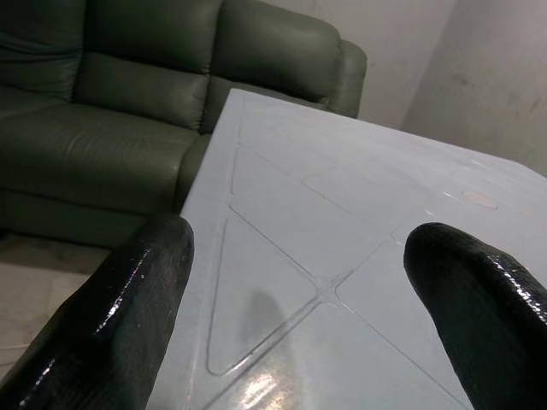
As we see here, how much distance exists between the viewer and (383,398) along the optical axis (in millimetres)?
160

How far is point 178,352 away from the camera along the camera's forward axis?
0.496 feet

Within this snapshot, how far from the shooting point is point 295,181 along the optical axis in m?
0.363

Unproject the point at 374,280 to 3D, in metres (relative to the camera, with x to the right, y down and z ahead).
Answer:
(0.067, 0.055, 0.243)

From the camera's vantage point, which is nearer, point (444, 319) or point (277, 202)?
point (444, 319)

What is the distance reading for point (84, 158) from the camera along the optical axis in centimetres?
93.0

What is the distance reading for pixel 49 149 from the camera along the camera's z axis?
0.913m

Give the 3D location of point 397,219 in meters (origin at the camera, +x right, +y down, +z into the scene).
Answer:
(0.119, 0.016, 0.351)

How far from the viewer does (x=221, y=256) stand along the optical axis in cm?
21.9

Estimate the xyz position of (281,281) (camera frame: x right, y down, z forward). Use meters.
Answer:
(0.001, 0.048, 0.213)

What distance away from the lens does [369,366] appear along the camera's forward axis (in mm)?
174

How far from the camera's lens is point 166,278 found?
7.9cm

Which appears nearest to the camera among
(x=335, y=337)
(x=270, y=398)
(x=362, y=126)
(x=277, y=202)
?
(x=270, y=398)

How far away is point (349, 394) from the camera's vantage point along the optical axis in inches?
6.21

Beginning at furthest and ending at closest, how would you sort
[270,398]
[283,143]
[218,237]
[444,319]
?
[283,143] → [218,237] → [270,398] → [444,319]

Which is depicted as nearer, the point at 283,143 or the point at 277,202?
the point at 277,202

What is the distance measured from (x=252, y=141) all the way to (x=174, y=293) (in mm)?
381

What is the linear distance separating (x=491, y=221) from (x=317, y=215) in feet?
0.840

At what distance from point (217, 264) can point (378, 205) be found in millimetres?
216

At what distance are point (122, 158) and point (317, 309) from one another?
0.904 m

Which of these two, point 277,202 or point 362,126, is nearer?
point 277,202

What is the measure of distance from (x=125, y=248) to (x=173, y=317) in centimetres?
2.3

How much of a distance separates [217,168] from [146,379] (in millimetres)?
283
